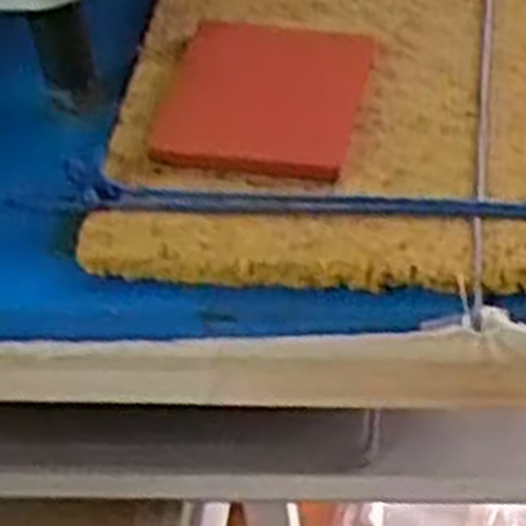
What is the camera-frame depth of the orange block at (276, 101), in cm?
47.9
